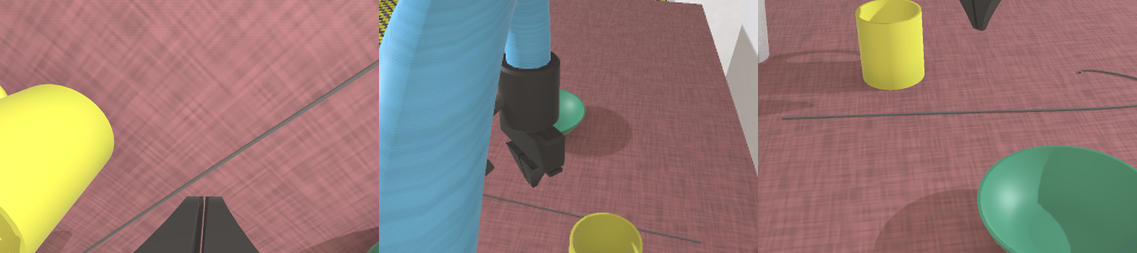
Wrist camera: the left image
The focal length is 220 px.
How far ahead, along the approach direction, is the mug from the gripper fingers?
about 0.9 inches

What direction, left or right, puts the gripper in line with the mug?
left

